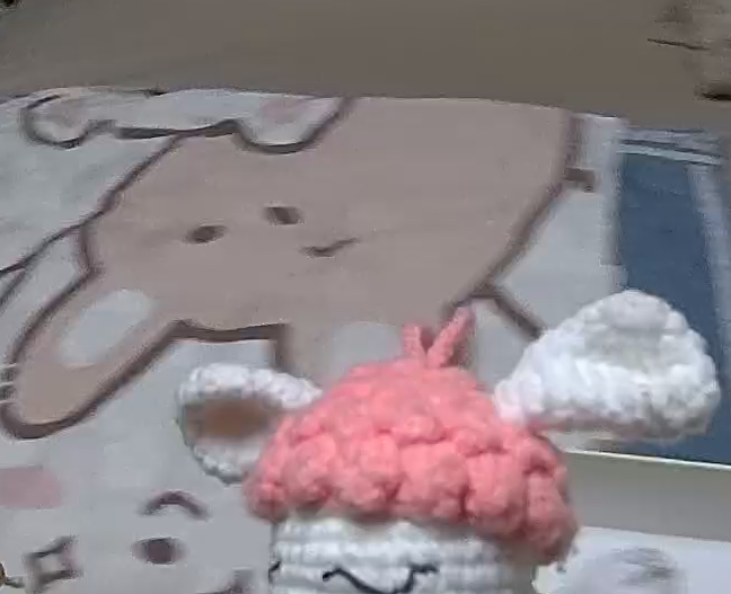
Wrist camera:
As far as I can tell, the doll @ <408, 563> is 4.2 inches from the camera.
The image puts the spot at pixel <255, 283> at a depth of 20.3 inches.
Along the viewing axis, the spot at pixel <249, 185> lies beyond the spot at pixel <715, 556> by 10.2 inches.
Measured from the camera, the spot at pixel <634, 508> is 13.4 inches away.
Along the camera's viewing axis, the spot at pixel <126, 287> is 20.7 inches out.
